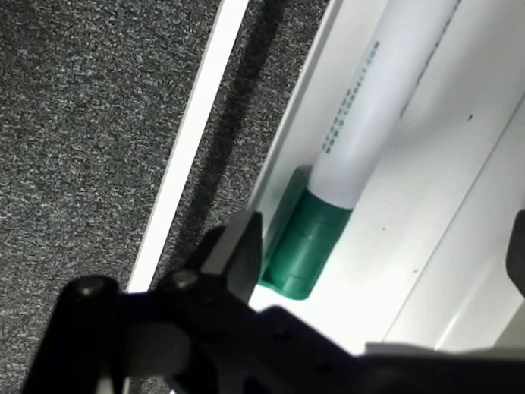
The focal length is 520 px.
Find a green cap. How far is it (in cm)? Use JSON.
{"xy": [309, 241], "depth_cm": 15.7}
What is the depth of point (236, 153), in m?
0.875
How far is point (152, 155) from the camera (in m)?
0.843
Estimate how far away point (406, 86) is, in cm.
13.9
